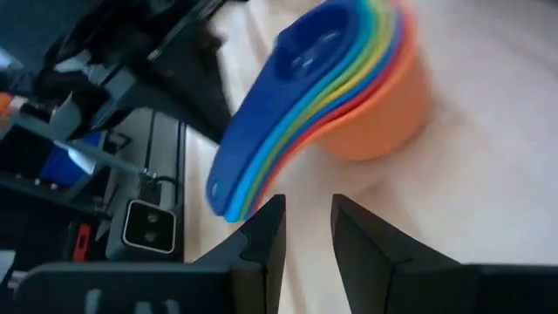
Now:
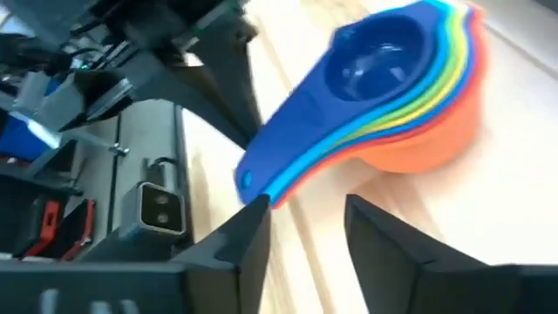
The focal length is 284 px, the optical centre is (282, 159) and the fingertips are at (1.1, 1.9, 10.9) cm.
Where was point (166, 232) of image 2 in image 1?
[152, 250]
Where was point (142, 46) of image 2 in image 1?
[114, 61]
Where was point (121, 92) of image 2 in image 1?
[112, 105]
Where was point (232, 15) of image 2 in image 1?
[193, 27]
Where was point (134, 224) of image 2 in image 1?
[118, 242]
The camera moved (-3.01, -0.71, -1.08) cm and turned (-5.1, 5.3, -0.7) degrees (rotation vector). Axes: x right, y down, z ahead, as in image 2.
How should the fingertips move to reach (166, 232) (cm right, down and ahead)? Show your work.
Match in image 1: (152, 250)
Lens distortion: small
Without the rotation = (152, 250) rotated by (5.1, -5.3, 0.7) degrees = (121, 225)
Shift in x = 121 - 166 = -45 px
Pixels from centre = 121 - 282 = -161 px
Depth = (focal length · move right - pixels from centre · move ahead) / shift = (284 · (-3.01) - (-161) · (-1.08)) / (-45) = (-854.84 - 173.88) / (-45) = -1028.72 / (-45) = 22.9 cm
Right of the camera = (x - centre x) · depth / focal length = (166 - 282) · 22.9 / 284 = -9.4 cm
Down from the camera = (y - centre y) · depth / focal length = (232 - 159) · 22.9 / 284 = 5.9 cm
From the fingertips = (right, down, depth) - fingertips = (-9.4, 5.9, 22.9) - (1.1, 1.9, 10.9) = (-10.5, 4.0, 12.0) cm
Would the fingertips close on that exact spot? no
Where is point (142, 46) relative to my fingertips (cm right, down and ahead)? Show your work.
Match in image 1: (114, 61)
Lens distortion: small
Without the rotation = (114, 61) rotated by (5.1, -5.3, 0.7) degrees = (70, 22)
Shift in x = 70 - 142 = -72 px
Pixels from centre = 70 - 282 = -212 px
Depth = (focal length · move right - pixels from centre · move ahead) / shift = (284 · (-3.01) - (-212) · (-1.08)) / (-72) = (-854.84 - 228.96) / (-72) = -1083.8 / (-72) = 15.1 cm
Right of the camera = (x - centre x) · depth / focal length = (142 - 282) · 15.1 / 284 = -7.4 cm
Down from the camera = (y - centre y) · depth / focal length = (46 - 159) · 15.1 / 284 = -6.0 cm
From the fingertips = (right, down, depth) - fingertips = (-7.4, -6.0, 15.1) - (1.1, 1.9, 10.9) = (-8.5, -7.9, 4.2) cm
Would the fingertips close on that exact spot? no
